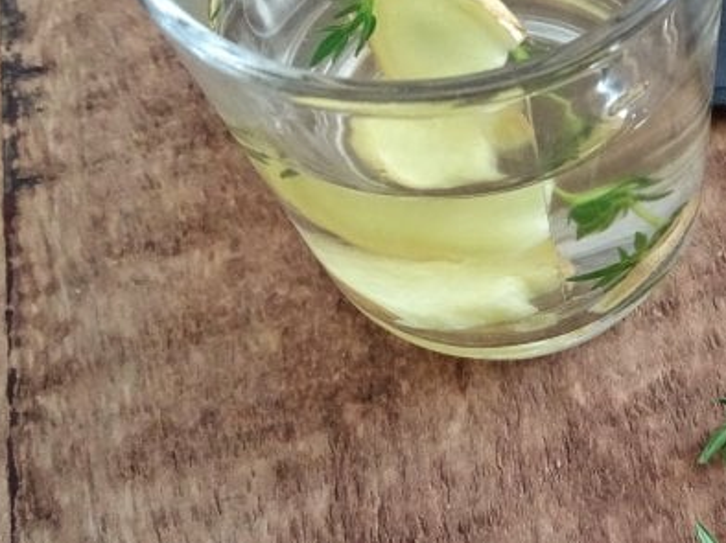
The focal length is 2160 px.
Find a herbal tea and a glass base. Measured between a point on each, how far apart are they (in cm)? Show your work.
Herbal tea: pixel (494, 159), depth ≈ 27.0 cm
Glass base: pixel (562, 335), depth ≈ 30.5 cm
Difference across the image ≈ 2.6 cm
Depth difference = 30.5 - 27.0 = 3.5 cm
Straight-line distance = sqrt(difference across the image^2 + depth difference^2) = sqrt(2.6^2 + 3.5^2) = 4.4 cm
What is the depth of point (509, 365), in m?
0.31
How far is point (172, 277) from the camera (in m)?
0.31
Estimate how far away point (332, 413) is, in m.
0.30
